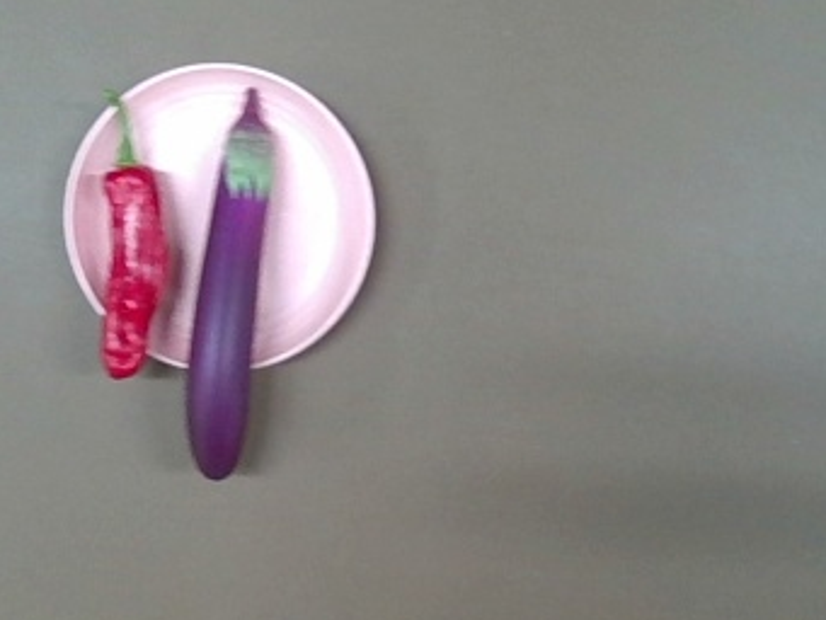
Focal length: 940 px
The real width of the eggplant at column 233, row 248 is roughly 0.04 meters.
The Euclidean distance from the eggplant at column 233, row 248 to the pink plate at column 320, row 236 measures 0.07 meters.
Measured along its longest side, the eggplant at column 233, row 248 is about 0.25 meters.
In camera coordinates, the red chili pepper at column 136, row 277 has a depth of 0.59 meters.
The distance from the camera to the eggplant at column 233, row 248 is 0.58 meters.
